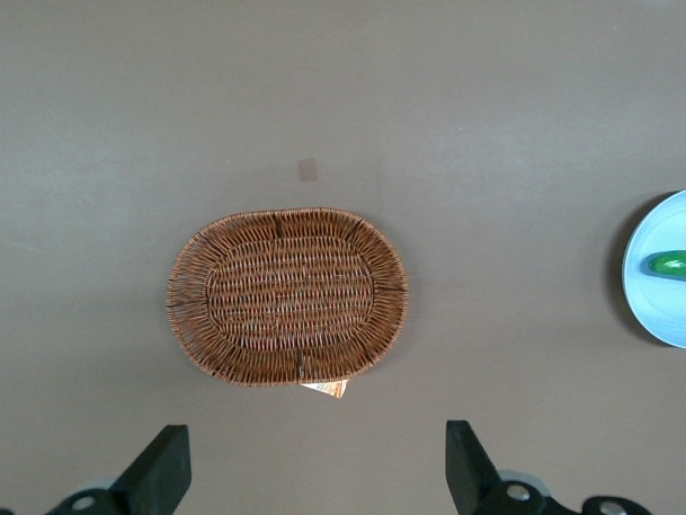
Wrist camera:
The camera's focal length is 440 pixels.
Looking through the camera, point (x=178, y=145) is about 564 millimeters away.
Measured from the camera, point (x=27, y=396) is 588 millimeters away.
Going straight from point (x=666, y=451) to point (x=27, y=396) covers 899 millimeters.
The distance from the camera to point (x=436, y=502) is 624 millimeters.
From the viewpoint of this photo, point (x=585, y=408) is 606 millimeters away.
